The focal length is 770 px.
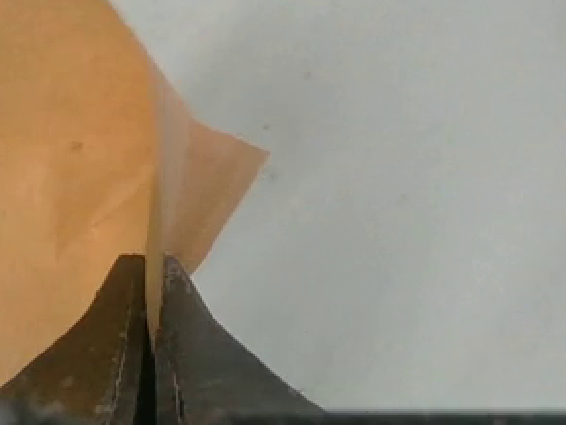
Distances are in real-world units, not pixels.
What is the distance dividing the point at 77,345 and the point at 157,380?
1.5cm

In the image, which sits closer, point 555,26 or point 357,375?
point 357,375

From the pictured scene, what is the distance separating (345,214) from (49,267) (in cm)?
37.9

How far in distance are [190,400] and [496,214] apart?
462 mm

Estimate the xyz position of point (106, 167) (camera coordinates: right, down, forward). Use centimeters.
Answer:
(-3.5, -0.9, 14.9)

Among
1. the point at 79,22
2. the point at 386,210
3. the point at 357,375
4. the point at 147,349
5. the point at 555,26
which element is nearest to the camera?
the point at 147,349

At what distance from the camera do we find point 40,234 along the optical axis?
0.153 meters

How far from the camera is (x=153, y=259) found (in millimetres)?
133

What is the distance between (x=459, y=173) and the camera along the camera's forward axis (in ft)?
1.735

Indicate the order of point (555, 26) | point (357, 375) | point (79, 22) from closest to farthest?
1. point (79, 22)
2. point (357, 375)
3. point (555, 26)

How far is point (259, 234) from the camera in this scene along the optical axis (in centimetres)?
51.8

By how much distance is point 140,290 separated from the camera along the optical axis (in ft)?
0.393

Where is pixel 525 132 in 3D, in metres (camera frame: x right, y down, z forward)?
(0.158, -0.054, 0.537)

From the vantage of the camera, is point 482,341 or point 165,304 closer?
point 165,304

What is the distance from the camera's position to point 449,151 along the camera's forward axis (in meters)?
0.534

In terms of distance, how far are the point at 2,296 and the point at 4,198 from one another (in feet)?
0.068

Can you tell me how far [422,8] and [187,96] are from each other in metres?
0.182

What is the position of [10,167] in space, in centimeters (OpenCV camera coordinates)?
(-5.5, -0.9, 15.0)

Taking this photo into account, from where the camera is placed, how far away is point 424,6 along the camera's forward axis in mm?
573

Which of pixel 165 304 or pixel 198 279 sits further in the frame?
pixel 198 279

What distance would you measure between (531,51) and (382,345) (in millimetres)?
232

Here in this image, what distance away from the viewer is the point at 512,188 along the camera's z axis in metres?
0.524

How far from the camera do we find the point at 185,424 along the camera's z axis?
7.2 cm
